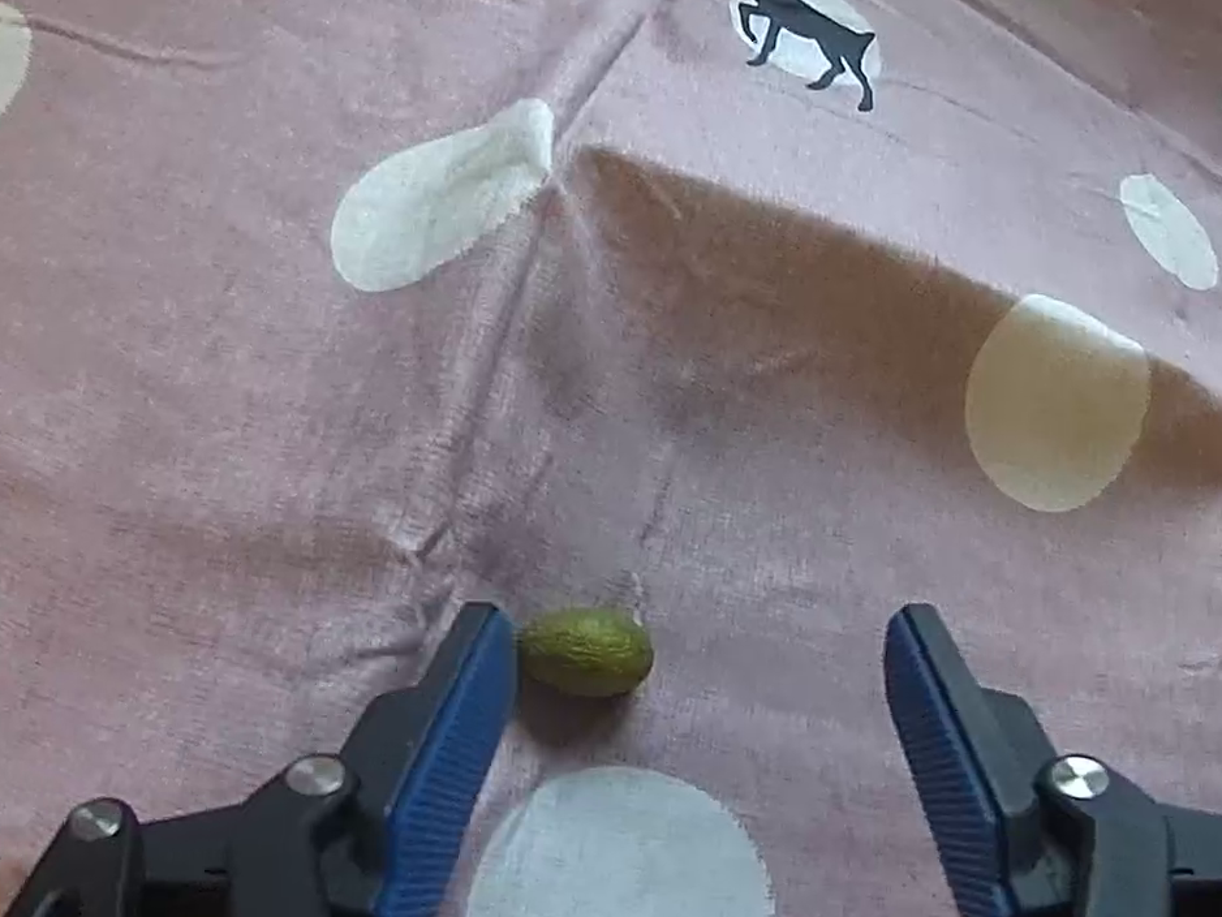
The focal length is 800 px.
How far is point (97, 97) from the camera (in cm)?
17.3
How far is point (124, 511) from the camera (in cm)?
13.6
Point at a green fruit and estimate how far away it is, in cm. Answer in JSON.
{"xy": [582, 651], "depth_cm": 14.6}
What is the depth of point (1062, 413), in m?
0.222
